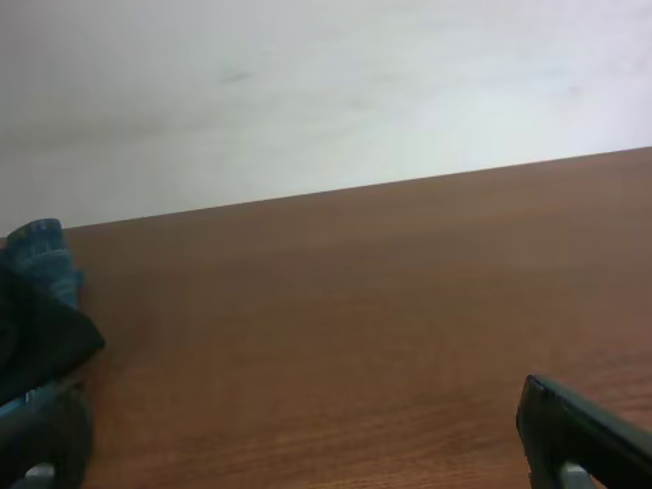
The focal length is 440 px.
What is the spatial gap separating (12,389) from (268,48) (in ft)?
1.45

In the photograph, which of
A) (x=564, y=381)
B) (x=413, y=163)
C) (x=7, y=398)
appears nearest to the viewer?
(x=7, y=398)

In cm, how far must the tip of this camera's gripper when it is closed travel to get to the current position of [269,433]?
21.8

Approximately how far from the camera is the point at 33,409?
2.93 inches

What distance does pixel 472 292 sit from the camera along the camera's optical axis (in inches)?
15.93

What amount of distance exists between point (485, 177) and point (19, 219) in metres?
0.65

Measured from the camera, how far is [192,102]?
551mm

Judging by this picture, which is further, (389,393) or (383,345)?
(383,345)

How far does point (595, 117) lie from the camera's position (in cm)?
62.8

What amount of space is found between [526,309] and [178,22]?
1.581ft

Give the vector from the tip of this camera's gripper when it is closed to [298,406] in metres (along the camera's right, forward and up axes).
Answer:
(-0.015, 0.213, -0.080)

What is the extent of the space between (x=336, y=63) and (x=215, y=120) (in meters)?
0.17

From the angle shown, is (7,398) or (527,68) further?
(527,68)

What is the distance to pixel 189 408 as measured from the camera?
314mm

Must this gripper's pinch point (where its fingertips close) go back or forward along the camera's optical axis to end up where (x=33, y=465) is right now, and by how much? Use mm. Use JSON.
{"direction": "back", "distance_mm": 21}

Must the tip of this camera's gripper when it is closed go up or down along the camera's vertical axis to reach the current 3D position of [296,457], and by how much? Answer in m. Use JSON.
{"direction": "down", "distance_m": 0.099}

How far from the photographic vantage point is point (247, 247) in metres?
0.51

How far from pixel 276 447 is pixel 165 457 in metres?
0.07

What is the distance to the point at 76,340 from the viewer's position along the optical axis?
31.8 cm

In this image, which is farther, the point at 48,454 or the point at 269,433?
the point at 269,433

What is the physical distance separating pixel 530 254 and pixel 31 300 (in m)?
0.45

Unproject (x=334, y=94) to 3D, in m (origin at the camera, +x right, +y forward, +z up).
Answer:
(0.011, 0.568, 0.193)

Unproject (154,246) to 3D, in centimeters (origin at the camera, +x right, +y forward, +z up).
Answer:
(-21.1, 53.3, -0.3)

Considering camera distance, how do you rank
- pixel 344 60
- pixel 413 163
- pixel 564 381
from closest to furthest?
pixel 564 381
pixel 344 60
pixel 413 163

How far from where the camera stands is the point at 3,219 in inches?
23.26

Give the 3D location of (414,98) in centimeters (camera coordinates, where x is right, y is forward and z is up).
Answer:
(11.6, 58.3, 19.2)

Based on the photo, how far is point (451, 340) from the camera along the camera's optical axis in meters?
0.35
